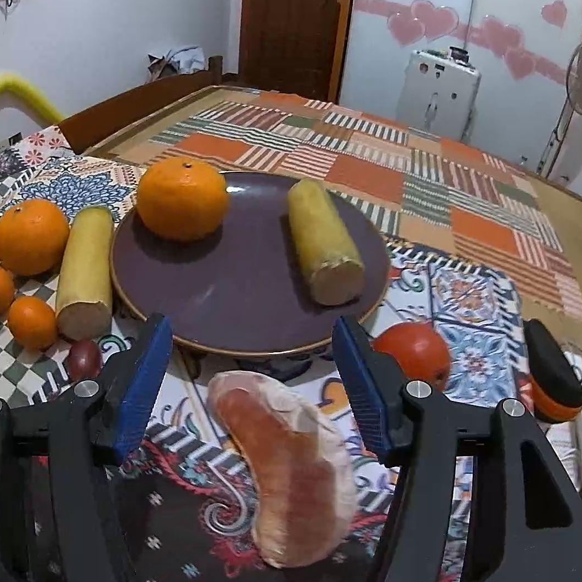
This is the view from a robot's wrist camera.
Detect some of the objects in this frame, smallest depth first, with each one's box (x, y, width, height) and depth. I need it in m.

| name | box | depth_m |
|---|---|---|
| peeled pomelo segment | [209, 371, 148, 197] | 0.123 |
| red tomato | [373, 322, 78, 70] | 0.146 |
| dark red grape | [64, 339, 38, 43] | 0.159 |
| orange fruit | [7, 296, 51, 54] | 0.162 |
| yellow-green cylindrical vegetable | [56, 207, 57, 134] | 0.170 |
| yellow-green cylindrical vegetable | [288, 179, 77, 127] | 0.190 |
| orange fruit | [136, 157, 93, 85] | 0.219 |
| dark purple plate | [111, 172, 279, 184] | 0.220 |
| white suitcase | [396, 50, 85, 91] | 1.350 |

